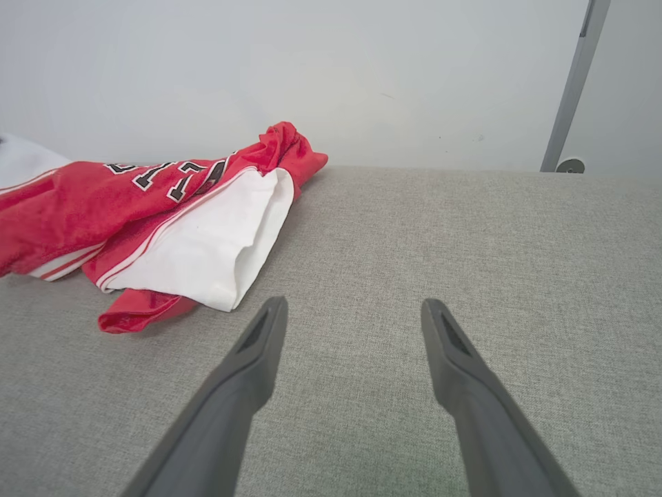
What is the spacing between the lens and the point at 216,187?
0.318 metres

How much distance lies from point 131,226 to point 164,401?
176 millimetres

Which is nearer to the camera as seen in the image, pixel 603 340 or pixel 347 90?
pixel 603 340

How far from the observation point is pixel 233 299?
24.0 centimetres

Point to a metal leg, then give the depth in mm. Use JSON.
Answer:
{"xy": [574, 83], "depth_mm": 473}

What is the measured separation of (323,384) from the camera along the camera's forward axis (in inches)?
8.05

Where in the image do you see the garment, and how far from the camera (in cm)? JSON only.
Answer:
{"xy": [129, 213], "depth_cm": 30.4}

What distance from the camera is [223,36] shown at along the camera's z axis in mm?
542

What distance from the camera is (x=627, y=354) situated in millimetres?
193

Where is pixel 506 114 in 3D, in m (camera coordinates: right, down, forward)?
(0.274, -0.209, 0.515)

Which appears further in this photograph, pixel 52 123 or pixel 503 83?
pixel 52 123

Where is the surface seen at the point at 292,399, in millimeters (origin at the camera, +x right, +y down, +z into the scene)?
(-23, 88, 201)

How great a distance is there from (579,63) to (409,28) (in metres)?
0.249

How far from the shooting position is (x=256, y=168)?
31.3cm

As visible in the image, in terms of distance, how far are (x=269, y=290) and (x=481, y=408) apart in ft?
0.676

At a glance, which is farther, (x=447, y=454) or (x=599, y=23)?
(x=599, y=23)

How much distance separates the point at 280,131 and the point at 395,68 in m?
0.265

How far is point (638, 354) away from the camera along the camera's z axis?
7.56 inches

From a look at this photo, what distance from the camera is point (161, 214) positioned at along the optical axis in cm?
32.0
